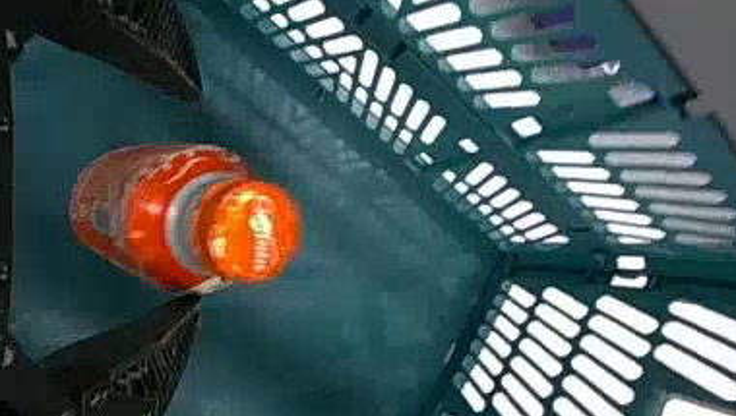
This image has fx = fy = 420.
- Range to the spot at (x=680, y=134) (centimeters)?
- 16.6 centimeters.
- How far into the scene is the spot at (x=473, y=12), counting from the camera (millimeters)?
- 169 millimeters.
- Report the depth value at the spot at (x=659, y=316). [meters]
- 0.233 meters.
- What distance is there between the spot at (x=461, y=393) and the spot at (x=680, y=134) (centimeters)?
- 22.3 centimeters.
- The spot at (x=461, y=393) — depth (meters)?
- 0.306 meters.
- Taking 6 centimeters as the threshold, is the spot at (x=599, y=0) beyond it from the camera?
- Yes.
